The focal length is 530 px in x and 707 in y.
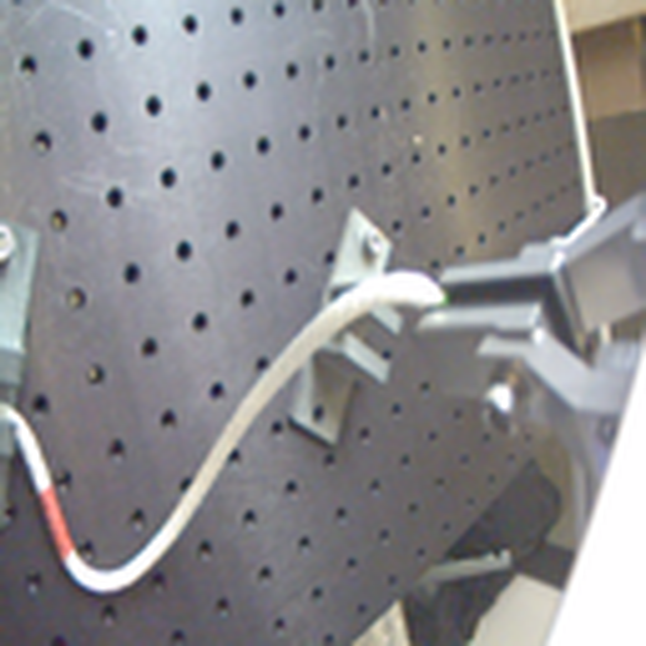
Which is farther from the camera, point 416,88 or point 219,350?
point 416,88

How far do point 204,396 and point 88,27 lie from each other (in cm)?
13.1

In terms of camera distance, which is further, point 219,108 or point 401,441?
point 401,441

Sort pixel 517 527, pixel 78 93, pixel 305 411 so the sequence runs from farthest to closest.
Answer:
pixel 517 527 > pixel 305 411 > pixel 78 93

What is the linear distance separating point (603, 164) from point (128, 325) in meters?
0.972

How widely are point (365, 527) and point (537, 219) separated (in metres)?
0.224

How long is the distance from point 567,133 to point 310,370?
30.1cm

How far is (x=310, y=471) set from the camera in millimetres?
265

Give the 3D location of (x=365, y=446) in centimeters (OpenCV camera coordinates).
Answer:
(2.1, 4.9, 28.6)

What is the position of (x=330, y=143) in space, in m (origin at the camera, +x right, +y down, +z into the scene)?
(0.001, -0.071, 0.268)

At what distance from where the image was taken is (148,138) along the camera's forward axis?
21.2 centimetres

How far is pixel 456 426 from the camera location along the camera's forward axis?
331 mm

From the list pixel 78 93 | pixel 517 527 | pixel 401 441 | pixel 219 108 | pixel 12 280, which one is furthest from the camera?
pixel 517 527

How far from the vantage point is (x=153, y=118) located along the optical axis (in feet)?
0.698

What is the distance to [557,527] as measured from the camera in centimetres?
109.8

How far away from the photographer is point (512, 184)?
0.363m

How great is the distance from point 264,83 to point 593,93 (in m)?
0.818

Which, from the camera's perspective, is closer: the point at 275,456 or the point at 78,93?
the point at 78,93

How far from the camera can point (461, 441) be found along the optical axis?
334mm

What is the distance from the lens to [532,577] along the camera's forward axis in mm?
1075

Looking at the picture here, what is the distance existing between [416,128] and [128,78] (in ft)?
0.555

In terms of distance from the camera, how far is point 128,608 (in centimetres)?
20.9

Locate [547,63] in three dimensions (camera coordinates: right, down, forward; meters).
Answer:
(0.183, -0.165, 0.395)
